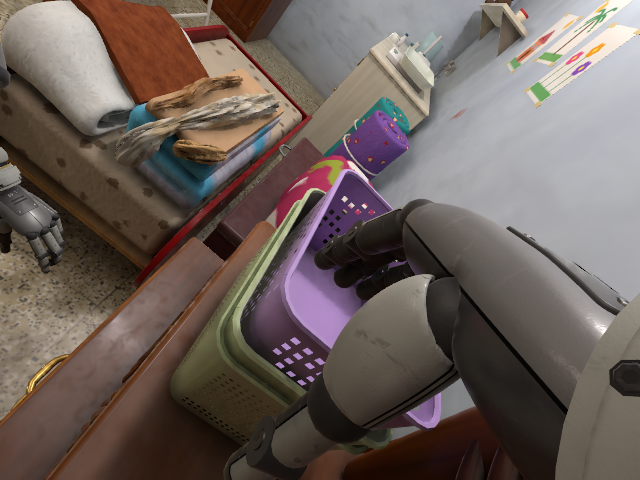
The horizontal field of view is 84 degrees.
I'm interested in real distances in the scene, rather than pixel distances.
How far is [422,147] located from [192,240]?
4.542 ft

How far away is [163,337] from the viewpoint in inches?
18.20

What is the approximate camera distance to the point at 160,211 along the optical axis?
38.96 inches

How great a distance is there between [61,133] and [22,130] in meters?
0.123

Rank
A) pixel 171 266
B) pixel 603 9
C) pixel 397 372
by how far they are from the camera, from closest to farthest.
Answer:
pixel 397 372 → pixel 171 266 → pixel 603 9

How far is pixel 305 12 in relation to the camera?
3.157 m

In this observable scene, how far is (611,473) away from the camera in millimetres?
35

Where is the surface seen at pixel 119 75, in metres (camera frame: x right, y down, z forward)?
(-0.543, -0.445, 0.959)

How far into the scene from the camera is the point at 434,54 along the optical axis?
2.847 meters

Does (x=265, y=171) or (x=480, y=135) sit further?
(x=265, y=171)

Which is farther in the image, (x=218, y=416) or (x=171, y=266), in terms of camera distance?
(x=171, y=266)

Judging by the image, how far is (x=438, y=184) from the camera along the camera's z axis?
125.7cm

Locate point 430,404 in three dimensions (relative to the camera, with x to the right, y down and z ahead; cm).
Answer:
(10.3, 15.4, 33.1)

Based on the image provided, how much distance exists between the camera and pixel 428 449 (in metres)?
0.430

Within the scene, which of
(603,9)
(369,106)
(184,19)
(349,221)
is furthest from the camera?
(184,19)

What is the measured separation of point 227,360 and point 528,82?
4.843ft

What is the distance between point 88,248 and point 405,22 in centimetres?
299.6

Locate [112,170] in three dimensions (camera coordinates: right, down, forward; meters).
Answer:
(-0.559, -0.187, 0.955)

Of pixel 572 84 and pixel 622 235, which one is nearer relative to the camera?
pixel 622 235

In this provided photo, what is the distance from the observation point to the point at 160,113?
2.891 ft

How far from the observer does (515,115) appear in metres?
1.175

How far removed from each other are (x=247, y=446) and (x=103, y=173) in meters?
1.043

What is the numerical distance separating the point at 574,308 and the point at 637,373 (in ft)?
0.070
